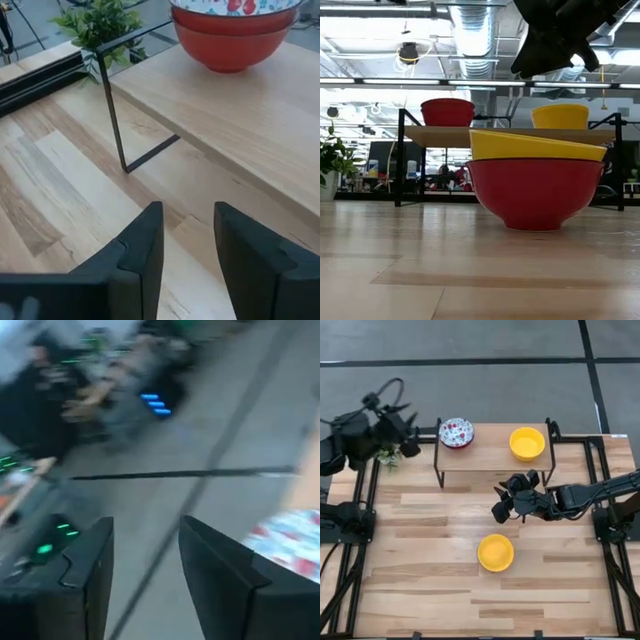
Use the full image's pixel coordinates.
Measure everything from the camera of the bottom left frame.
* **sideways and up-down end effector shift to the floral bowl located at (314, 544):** right 17.4 cm, down 9.7 cm
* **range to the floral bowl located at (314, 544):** 27.8 cm
